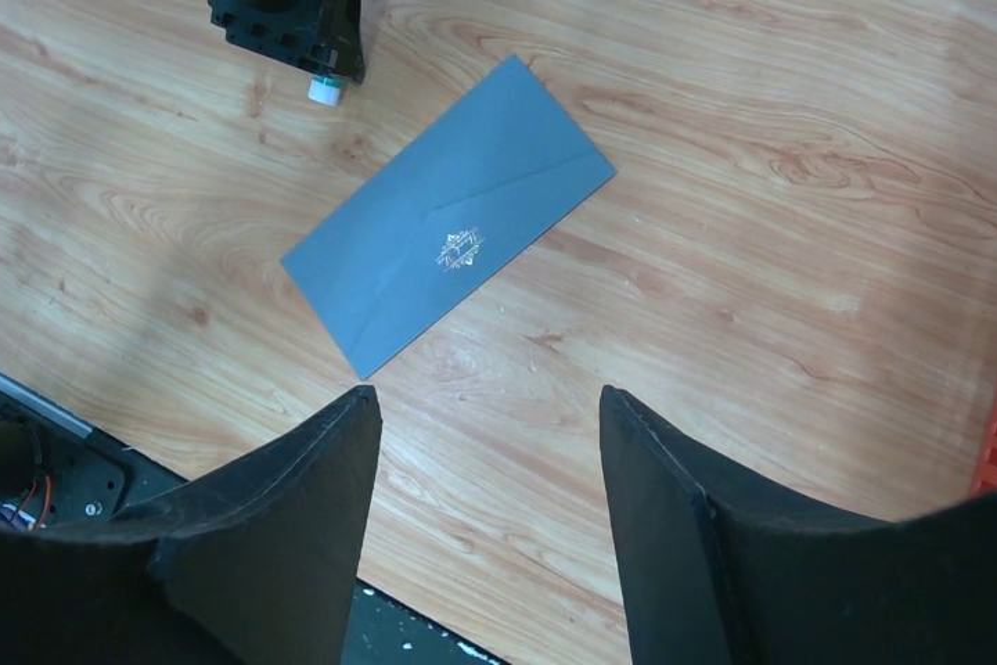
<question>Judging by the image, how wide do you think the envelope at (x=504, y=165) is, in inches? Roughly is fine.</question>
<answer>4 inches.</answer>
<question>Looking at this picture, how long is the envelope at (x=504, y=165)?
[A] 9 inches
[B] 22 inches
[C] 14 inches
[D] 34 inches</question>
<answer>A</answer>
<question>camera to the small gold emblem distance pls
[A] 7 inches
[B] 35 inches
[C] 16 inches</question>
<answer>C</answer>
<question>Find the distance between the small white cap and the camera.
[A] 17 inches
[B] 6 inches
[C] 10 inches
[D] 4 inches</question>
<answer>A</answer>
